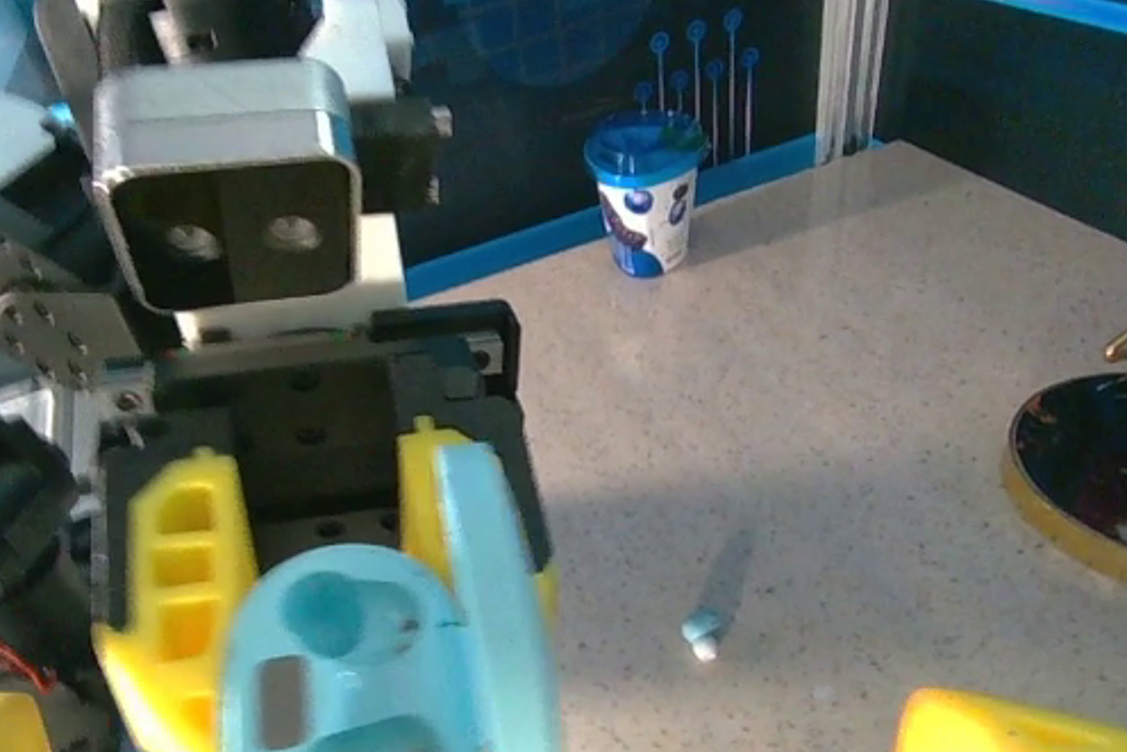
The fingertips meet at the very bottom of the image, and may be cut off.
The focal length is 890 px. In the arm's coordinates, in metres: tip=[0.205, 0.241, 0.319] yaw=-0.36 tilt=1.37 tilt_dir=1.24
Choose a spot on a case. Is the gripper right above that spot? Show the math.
Case: at (353, 739)
Where the gripper would land: below the picture
Error right in the picture ≈ -0.023 m
Error up in the picture ≈ 0.025 m
Picture right, in the arm's axes = (cos(yaw), sin(yaw)) = (cos(-0.36), sin(-0.36)) = (0.936, -0.352)
Picture up, in the arm's axes = (-sin(yaw), cos(yaw)) = (0.352, 0.936)
Move = error right × picture right + error up × picture up = -0.023 × (0.936, -0.352) + 0.025 × (0.352, 0.936) = (-0.013, 0.031) m
New position = tip + move = (0.205, 0.241) + (-0.013, 0.031) = (0.192, 0.272) m
Length of the move = √((-0.013)² + 0.031²) = 0.034 m
Lined up (within 0.02 m)? 0.034 ≥ 0.02, so no
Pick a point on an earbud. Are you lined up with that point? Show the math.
Earbud: at (703, 639)
Where the gripper would land: below the picture
Error right in the picture ≈ 0.075 m
Error up in the picture ≈ 0.229 m
Picture right, in the arm's axes = (cos(yaw), sin(yaw)) = (cos(-0.36), sin(-0.36)) = (0.936, -0.352)
Picture up, in the arm's axes = (-sin(yaw), cos(yaw)) = (0.352, 0.936)
Move = error right × picture right + error up × picture up = 0.075 × (0.936, -0.352) + 0.229 × (0.352, 0.936) = (0.151, 0.188) m
New position = tip + move = (0.205, 0.241) + (0.151, 0.188) = (0.356, 0.429) m
Length of the move = √(0.151² + 0.188²) = 0.241 m
Lined up (within 0.02 m)? 0.241 ≥ 0.02, so no
